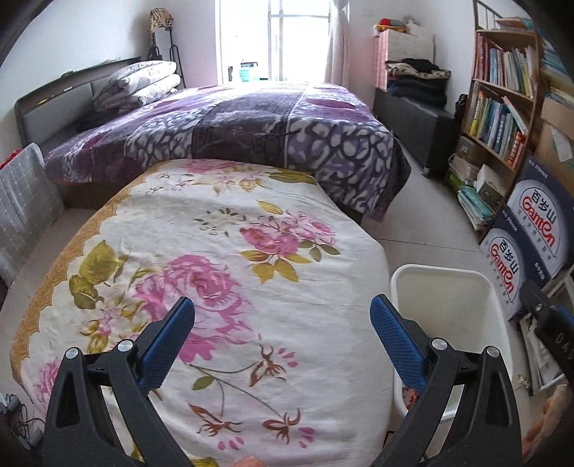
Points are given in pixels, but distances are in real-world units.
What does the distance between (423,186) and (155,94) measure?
1.99m

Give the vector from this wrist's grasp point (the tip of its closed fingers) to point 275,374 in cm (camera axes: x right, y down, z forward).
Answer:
(-0.7, 10.5, 6.6)

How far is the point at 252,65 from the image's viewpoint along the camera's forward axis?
2018 mm

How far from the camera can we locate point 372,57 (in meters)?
1.60

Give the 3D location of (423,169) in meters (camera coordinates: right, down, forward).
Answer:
(0.836, -0.406, 1.071)

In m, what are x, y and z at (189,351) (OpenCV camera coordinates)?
(-0.104, 0.127, 0.207)

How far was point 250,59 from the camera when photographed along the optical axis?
1.96 meters

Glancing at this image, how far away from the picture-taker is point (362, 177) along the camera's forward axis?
487 mm

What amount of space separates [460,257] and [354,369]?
75.0 centimetres

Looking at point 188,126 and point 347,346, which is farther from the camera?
point 188,126

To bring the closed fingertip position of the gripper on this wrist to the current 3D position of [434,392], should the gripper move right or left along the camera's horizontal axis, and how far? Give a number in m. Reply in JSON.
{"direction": "right", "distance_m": 0.044}

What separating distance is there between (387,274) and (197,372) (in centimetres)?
27.5

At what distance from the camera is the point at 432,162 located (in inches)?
38.75

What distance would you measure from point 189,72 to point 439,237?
2.94 metres

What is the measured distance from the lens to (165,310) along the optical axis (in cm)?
24.2

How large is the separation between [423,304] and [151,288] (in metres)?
0.44

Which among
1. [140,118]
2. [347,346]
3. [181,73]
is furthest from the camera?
[181,73]

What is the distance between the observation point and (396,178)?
21.48 inches

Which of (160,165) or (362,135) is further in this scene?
(160,165)

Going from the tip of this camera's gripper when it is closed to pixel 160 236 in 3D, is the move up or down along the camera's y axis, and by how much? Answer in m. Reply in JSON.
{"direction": "up", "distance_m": 0.037}

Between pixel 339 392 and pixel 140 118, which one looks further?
pixel 140 118

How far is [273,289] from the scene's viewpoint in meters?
0.27

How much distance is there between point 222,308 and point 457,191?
121.3 centimetres

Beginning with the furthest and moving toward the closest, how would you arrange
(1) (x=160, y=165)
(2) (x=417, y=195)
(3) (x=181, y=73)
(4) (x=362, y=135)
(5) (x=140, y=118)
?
(3) (x=181, y=73) > (2) (x=417, y=195) > (5) (x=140, y=118) > (1) (x=160, y=165) > (4) (x=362, y=135)

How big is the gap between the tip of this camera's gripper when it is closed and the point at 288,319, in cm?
12.6

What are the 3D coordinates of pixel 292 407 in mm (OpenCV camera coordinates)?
(9, 165, 169)

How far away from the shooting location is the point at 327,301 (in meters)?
0.26
